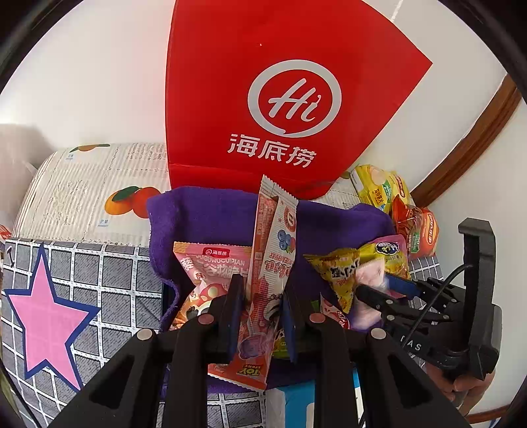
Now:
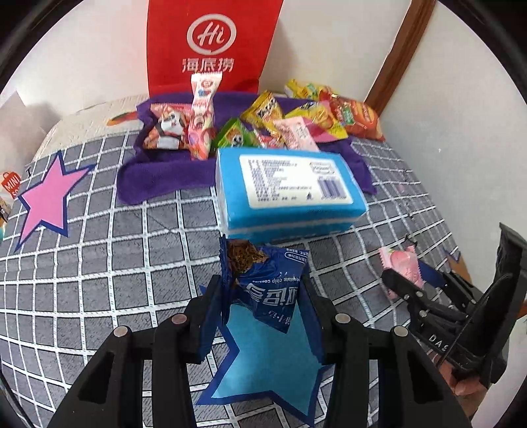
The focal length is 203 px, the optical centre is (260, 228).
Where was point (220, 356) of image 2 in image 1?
out of view
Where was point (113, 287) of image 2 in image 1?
out of view
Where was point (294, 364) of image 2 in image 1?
out of view
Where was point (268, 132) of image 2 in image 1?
[335, 296]
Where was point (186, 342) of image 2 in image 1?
on the gripper
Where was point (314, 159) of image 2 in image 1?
hidden
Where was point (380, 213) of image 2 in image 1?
hidden
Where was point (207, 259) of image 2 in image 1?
out of view
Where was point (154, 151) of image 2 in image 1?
hidden
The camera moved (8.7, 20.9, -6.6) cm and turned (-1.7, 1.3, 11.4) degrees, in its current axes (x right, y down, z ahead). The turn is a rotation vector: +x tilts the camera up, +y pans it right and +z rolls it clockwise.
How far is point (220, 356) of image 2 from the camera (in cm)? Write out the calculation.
Match in image 1: out of view, so can't triangulate
Estimated depth: about 14.5 cm
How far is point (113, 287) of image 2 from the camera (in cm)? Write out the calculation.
Match in image 1: out of view, so can't triangulate
Estimated depth: about 15.3 cm
